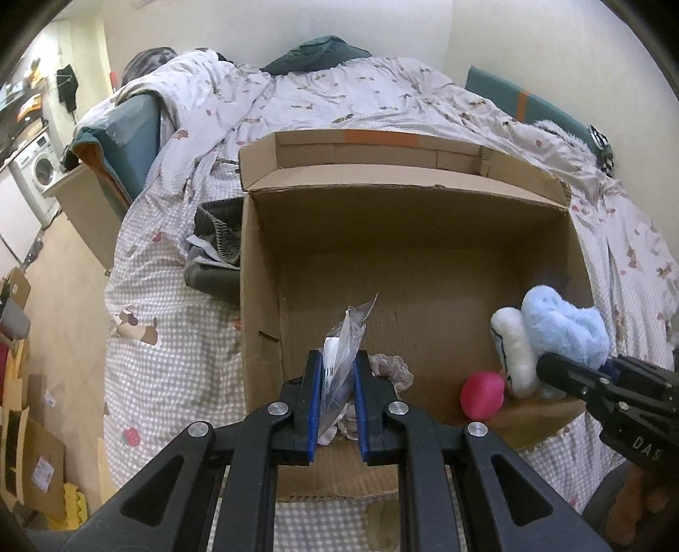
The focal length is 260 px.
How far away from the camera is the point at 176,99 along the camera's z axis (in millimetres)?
402

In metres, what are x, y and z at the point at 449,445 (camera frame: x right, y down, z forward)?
(0.035, 0.048, 0.065)

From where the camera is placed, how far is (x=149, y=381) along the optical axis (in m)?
0.213

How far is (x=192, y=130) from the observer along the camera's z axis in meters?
0.441

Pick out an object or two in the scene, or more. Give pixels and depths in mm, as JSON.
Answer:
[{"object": "pink ball", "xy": [482, 395], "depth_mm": 187}, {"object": "cardboard box", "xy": [408, 272], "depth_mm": 249}]

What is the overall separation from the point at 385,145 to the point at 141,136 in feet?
1.502

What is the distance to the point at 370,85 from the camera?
0.832 meters

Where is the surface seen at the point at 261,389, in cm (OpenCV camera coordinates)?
(-4.4, 5.9, 14.1)

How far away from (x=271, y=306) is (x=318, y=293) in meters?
0.053

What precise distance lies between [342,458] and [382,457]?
126mm

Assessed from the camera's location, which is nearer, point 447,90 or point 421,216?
point 421,216

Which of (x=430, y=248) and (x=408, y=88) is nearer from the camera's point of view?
(x=430, y=248)

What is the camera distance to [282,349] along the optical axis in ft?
0.733

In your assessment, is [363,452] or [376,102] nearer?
[363,452]

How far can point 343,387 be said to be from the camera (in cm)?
10.8

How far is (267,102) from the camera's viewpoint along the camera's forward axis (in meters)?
0.710

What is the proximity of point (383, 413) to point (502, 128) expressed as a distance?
1.000 meters

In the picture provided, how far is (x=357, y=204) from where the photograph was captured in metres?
0.171
